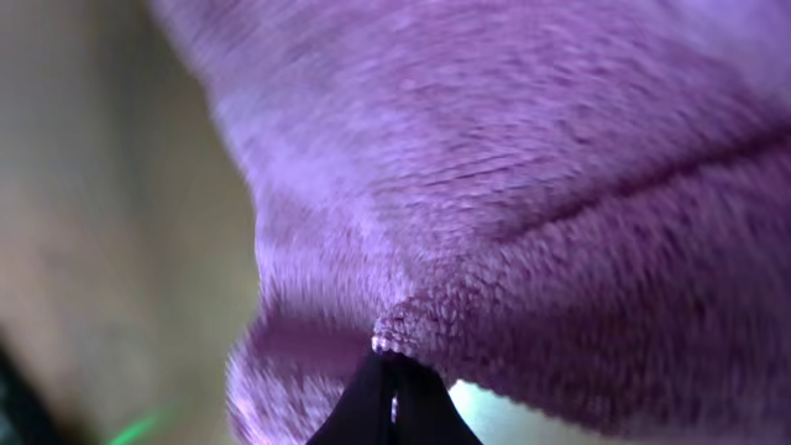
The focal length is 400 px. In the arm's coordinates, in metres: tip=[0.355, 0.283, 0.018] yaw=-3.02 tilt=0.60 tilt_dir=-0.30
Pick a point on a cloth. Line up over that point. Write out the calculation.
Cloth: pixel (512, 158)
Spot straight below the gripper: (441, 324)
Error right in the image ≈ 0.013 m
Error up in the image ≈ 0.048 m
Image right, in the arm's axes = (cos(yaw), sin(yaw)) = (cos(-3.02), sin(-3.02)) = (-0.993, -0.121)
Image up, in the arm's axes = (-sin(yaw), cos(yaw)) = (0.121, -0.993)
Move = error right * image right + error up * image up = 0.013 * (-0.993, -0.121) + 0.048 * (0.121, -0.993) = (-0.007, -0.049) m
New position = tip + move = (0.355, 0.283) + (-0.007, -0.049) = (0.348, 0.234) m
Length of the move = sqrt((-0.007)^2 + (-0.049)^2) = 0.049 m
Lined up before the move (within 0.02 m)? 0.049 >= 0.02, so no
